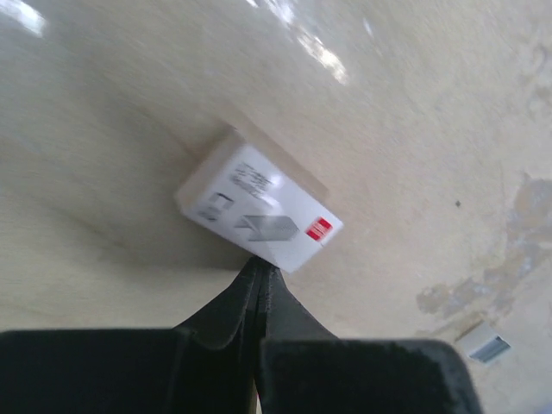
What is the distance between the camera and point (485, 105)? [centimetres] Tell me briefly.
13.6 cm or so.
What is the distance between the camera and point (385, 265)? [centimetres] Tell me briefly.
18.1 cm or so.
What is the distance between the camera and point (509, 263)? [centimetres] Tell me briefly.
22.5 cm or so.
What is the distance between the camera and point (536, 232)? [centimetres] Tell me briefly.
21.1 cm or so.
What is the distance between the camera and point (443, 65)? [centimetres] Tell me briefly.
12.0 cm or so.
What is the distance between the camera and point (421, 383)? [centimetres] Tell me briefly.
3.0 cm or so.
